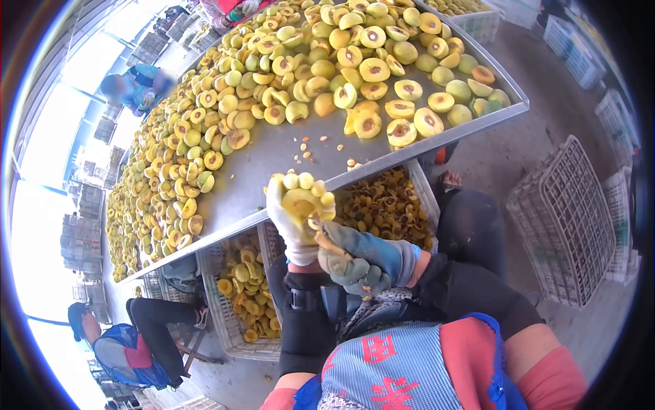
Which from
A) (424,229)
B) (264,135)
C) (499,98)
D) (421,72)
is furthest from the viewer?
(424,229)

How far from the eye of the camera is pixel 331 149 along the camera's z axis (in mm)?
444

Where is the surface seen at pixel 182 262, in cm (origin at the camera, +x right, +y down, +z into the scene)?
(-59.7, 25.0, 69.5)

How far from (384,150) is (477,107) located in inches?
9.07

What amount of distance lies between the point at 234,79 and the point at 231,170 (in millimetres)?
284

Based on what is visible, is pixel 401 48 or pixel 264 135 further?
pixel 264 135

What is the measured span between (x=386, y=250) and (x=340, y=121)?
31.6cm

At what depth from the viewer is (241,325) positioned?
0.729 metres

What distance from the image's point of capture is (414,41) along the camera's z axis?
42.2cm

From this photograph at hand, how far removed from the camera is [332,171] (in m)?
0.430

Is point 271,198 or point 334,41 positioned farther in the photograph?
point 334,41

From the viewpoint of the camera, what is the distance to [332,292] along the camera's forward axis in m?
0.289

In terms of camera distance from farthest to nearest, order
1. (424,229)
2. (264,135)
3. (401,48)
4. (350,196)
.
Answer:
1. (350,196)
2. (424,229)
3. (264,135)
4. (401,48)

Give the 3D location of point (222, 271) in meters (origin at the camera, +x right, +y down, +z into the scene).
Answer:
(-0.428, 0.286, 0.750)

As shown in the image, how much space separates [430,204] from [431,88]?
282 mm

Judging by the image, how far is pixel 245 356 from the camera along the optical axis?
0.552m

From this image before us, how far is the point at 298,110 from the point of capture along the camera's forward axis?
0.468 meters

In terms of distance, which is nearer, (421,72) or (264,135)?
(421,72)

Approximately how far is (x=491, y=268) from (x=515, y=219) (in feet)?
1.854

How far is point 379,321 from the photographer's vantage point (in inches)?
11.88

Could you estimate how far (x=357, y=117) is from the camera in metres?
0.390

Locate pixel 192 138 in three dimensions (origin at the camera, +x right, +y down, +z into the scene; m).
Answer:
(-0.433, -0.204, 0.557)

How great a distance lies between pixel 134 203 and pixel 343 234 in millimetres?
1146
